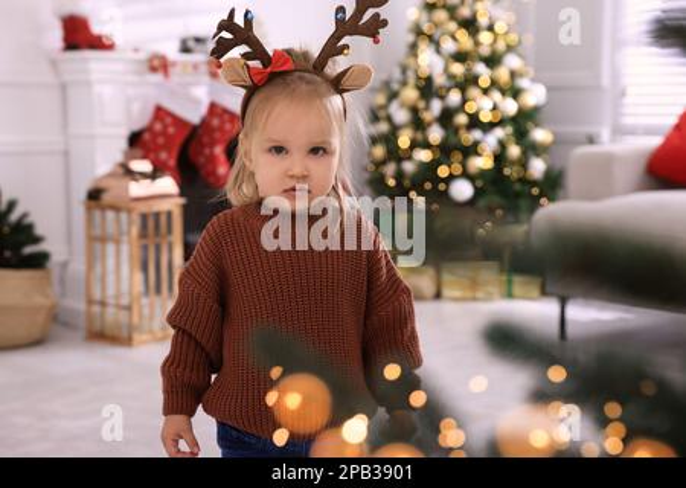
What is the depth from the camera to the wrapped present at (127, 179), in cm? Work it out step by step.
Edge pixels: (86, 192), (178, 185)
Real size across the line of sight ≈ 32.9 cm
Size in the image = √((178 - 86)² + (192 - 185)²) = 92 px
Focal length ≈ 910 px
Depth = focal length · real size / size in the image = 910 · 32.9 / 92 = 325.4 cm
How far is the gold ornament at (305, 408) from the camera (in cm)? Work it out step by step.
Edge pixels: (302, 373), (302, 435)
Real size across the line of sight ≈ 3.5 cm
Size in the image = 435 - 373 = 62 px
Depth = focal length · real size / size in the image = 910 · 3.5 / 62 = 51.4 cm
